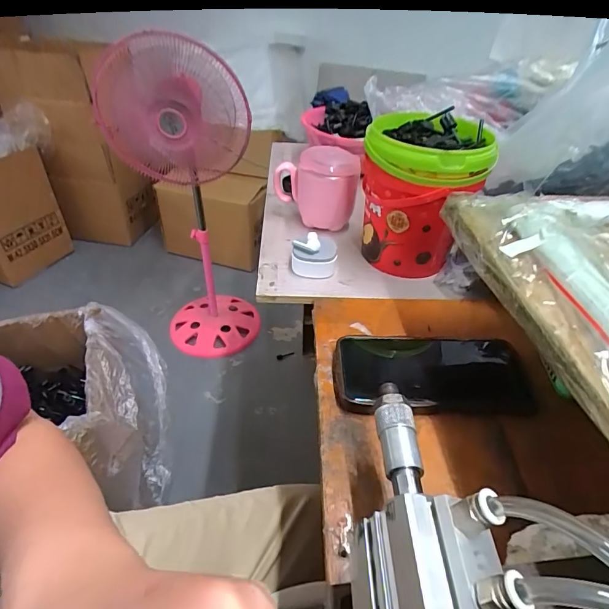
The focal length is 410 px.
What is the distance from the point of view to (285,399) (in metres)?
1.185

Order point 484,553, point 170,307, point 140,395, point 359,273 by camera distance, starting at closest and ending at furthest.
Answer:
point 484,553 → point 359,273 → point 140,395 → point 170,307

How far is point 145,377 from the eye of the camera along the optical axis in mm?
854

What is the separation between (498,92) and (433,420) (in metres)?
0.541

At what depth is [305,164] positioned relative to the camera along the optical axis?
0.489 metres

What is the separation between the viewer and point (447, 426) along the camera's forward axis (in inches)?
13.02

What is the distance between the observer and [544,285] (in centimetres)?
24.7

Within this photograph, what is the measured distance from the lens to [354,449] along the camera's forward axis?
31.2 cm

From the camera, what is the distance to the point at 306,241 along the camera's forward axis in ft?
1.538

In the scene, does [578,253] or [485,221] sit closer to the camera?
[578,253]

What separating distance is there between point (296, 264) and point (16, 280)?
151.9cm

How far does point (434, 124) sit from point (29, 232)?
1.694m

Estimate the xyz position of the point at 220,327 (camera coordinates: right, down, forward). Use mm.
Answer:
(-282, 78, 1373)

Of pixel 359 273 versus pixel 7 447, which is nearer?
pixel 7 447

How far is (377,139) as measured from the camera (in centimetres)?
42.2

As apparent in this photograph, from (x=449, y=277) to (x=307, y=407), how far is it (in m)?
0.772

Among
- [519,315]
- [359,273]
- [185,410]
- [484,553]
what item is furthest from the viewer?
[185,410]

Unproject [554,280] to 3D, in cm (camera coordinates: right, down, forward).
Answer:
(14.9, -1.4, 24.3)

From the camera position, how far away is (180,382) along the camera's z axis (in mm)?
1210

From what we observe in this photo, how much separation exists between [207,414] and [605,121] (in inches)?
42.78

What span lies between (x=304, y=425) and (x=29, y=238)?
132.5 cm

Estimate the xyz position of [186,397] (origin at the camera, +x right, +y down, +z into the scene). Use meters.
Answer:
(-0.343, 0.270, 1.185)
